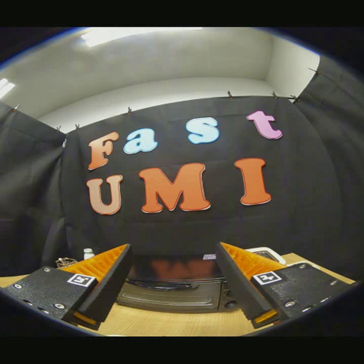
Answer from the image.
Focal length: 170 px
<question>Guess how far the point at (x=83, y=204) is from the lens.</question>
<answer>The point at (x=83, y=204) appears at a camera distance of 106.6 centimeters.</answer>
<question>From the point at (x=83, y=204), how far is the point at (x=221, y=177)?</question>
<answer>Between the point at (x=83, y=204) and the point at (x=221, y=177), the distance is 98.9 centimeters.</answer>
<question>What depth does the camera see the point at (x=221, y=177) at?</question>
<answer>In camera coordinates, the point at (x=221, y=177) has a depth of 93.5 centimeters.</answer>
